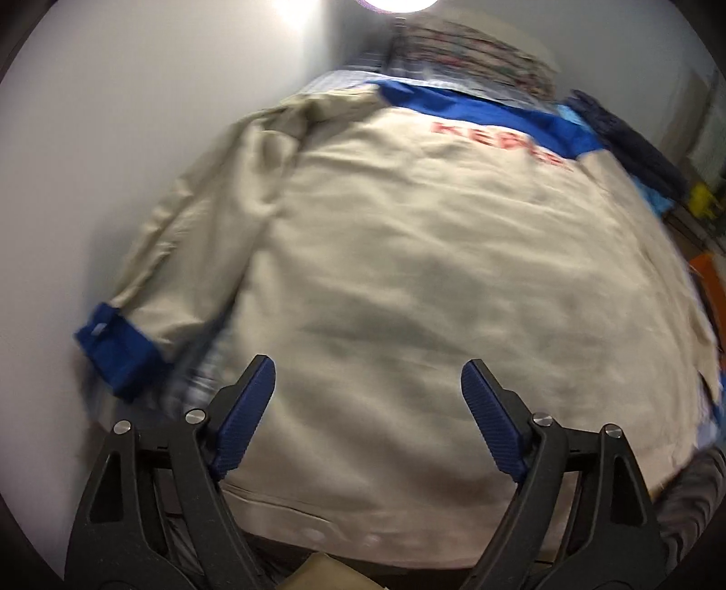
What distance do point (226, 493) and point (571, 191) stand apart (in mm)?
545

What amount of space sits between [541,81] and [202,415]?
4.843 feet

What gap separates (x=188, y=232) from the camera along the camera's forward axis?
23.5cm

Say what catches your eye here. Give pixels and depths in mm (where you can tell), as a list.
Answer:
- ring light (399, 4)
- beige jacket (431, 272): 228 mm

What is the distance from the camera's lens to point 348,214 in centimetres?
25.8

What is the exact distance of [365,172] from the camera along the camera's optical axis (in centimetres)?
29.8

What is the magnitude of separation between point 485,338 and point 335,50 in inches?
36.27

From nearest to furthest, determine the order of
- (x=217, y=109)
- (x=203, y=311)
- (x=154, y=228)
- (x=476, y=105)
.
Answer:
(x=203, y=311), (x=154, y=228), (x=217, y=109), (x=476, y=105)

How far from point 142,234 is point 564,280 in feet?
1.428

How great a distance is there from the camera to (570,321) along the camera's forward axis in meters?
0.211

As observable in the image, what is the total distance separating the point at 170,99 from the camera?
0.672 feet

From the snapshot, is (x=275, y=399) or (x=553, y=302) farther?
(x=553, y=302)

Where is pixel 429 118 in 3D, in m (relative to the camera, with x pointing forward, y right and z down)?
(0.406, 0.114, -0.286)

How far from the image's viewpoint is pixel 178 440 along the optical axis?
2.17 inches

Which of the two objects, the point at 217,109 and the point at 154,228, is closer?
the point at 154,228

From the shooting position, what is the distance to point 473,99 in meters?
0.488

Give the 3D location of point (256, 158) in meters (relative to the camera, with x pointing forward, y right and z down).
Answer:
(0.263, -0.113, -0.137)

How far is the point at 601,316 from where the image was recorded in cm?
21.6
